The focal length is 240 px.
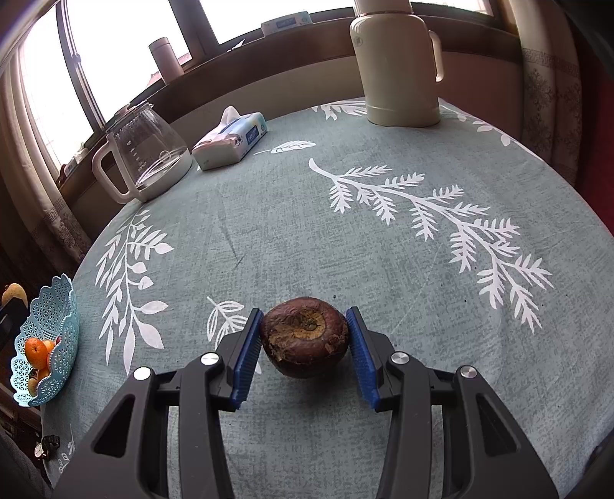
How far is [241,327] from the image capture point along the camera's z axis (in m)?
0.150

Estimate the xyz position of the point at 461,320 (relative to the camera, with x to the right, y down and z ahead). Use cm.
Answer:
(8.8, 3.8, 10.9)

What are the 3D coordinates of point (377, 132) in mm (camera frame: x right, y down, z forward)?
(100, -168, 287)

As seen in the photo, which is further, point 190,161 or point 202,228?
point 190,161

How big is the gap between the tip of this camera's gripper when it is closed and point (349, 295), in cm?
3.2

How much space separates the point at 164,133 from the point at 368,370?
51.1cm

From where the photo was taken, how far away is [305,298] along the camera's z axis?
11.6 centimetres

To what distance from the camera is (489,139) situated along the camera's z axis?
0.212 m

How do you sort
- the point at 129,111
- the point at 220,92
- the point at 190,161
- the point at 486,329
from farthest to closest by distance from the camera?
the point at 220,92, the point at 190,161, the point at 129,111, the point at 486,329

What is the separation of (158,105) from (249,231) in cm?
62.6

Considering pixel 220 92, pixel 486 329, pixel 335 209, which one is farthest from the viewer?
pixel 220 92

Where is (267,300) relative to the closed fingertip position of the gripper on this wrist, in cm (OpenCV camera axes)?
(-2.7, -0.4, 2.9)

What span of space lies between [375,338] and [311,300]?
37 millimetres

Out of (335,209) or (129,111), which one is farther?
(129,111)

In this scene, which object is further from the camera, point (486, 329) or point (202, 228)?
point (202, 228)

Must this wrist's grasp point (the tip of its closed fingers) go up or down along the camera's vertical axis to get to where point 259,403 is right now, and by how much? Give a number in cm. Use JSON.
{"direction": "down", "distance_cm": 4.8}

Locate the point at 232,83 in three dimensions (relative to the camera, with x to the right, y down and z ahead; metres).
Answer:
(-0.192, -0.447, 0.485)

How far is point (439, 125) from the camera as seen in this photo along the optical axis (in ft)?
0.880

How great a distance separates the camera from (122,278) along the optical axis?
0.788 feet

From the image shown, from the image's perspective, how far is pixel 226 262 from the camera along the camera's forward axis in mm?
197

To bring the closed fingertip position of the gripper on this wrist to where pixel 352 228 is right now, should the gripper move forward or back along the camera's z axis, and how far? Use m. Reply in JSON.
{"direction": "forward", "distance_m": 0.050}

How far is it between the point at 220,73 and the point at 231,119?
9.79 inches

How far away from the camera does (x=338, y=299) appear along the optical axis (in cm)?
14.4

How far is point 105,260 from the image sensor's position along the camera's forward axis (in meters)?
0.286

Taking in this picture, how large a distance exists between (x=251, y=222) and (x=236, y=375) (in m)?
0.171

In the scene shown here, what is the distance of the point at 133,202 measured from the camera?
1.421 feet

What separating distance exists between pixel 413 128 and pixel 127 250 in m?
0.455
